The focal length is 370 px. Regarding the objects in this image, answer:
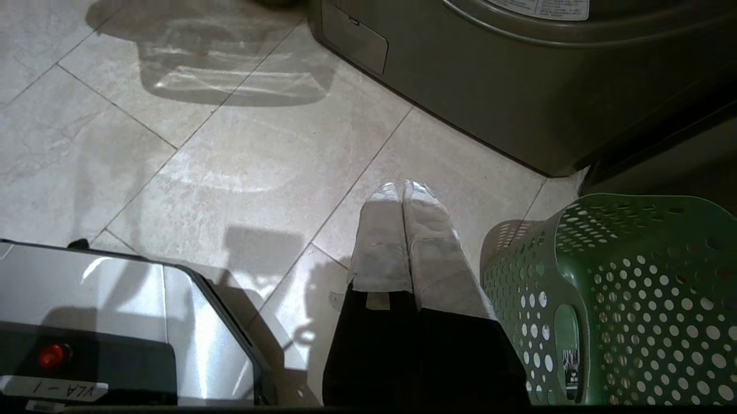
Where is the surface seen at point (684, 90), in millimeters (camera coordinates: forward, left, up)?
(503, -427, 157)

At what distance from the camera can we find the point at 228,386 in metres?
0.435

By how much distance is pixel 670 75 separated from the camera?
1.612 ft

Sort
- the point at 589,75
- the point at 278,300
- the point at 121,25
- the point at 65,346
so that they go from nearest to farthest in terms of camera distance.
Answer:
the point at 65,346, the point at 589,75, the point at 278,300, the point at 121,25

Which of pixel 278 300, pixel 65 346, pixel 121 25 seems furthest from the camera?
pixel 121 25

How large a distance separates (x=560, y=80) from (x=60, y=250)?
0.734 m

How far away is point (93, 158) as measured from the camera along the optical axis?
2.442 feet

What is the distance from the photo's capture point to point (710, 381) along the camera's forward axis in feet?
1.662

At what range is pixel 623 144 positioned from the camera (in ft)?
2.145

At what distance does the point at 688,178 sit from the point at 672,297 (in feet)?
0.632

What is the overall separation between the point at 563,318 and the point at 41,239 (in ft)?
2.898

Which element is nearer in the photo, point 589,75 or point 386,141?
point 589,75

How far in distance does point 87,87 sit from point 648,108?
104.6 centimetres

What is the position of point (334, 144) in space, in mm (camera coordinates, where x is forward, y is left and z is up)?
(797, 78, 132)

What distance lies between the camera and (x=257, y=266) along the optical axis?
0.716m

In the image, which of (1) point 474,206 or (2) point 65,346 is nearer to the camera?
(2) point 65,346

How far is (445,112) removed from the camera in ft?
2.603

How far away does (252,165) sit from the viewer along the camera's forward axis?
769 mm

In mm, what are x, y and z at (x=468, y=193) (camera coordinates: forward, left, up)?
(793, -208, 27)

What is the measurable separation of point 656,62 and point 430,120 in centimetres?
42.2

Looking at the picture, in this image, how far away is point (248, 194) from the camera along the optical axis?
753mm

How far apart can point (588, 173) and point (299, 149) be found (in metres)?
0.630

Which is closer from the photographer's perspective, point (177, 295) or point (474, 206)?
point (177, 295)
